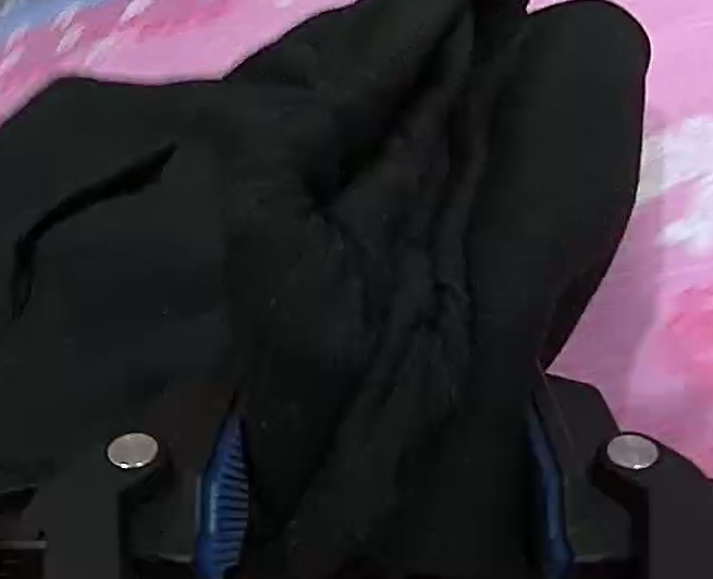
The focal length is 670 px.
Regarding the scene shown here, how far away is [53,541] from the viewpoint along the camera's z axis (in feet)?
0.22

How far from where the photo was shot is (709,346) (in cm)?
18.1

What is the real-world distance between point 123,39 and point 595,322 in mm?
451

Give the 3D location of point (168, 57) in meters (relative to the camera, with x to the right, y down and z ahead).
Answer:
(-0.135, -0.160, 0.438)

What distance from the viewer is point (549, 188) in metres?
0.13

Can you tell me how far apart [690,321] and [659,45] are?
13.3 centimetres

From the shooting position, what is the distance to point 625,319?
7.80 inches

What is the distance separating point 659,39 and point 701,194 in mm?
88

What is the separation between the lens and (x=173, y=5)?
493 millimetres

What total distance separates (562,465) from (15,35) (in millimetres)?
772

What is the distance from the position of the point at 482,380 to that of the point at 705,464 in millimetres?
104

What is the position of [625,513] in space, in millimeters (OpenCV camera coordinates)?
(32, 29, 75)

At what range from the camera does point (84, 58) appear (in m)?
0.51

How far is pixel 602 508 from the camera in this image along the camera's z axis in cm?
7.6

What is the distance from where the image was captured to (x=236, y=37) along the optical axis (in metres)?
0.41

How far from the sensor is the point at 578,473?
3.23 inches

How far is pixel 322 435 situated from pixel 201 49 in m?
0.39

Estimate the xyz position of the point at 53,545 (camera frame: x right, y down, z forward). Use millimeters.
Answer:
(-34, 31, 67)
